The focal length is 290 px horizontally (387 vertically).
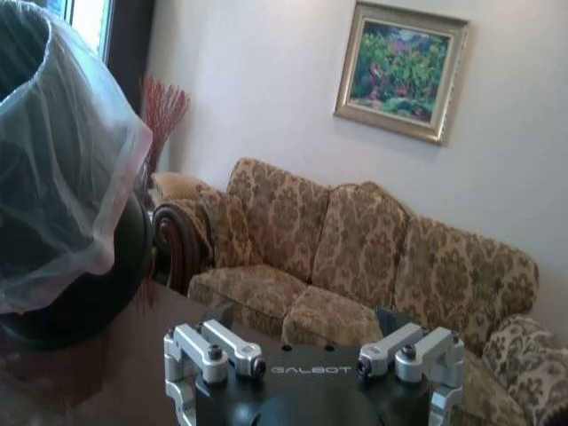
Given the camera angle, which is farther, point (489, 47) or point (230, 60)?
point (230, 60)

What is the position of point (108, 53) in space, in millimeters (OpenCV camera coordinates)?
(-1371, -951, 2224)

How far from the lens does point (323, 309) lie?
148.5cm

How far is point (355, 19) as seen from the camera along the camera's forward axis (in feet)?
6.96

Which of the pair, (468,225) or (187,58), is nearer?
(468,225)

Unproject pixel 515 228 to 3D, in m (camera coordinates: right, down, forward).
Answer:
(1.532, 0.057, 1.899)

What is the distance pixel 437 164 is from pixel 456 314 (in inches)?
31.23

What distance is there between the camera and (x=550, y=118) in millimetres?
1839

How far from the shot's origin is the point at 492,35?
191.4 cm

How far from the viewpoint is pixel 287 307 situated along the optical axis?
147.8cm

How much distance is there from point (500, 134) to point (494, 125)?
0.06 meters

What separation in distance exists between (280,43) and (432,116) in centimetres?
122.6

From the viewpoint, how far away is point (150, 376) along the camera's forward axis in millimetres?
685

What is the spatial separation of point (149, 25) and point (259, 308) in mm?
2283

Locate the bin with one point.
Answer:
(62, 204)

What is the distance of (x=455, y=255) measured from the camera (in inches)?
67.64

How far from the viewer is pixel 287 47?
7.538ft

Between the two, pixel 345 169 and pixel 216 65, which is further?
pixel 216 65
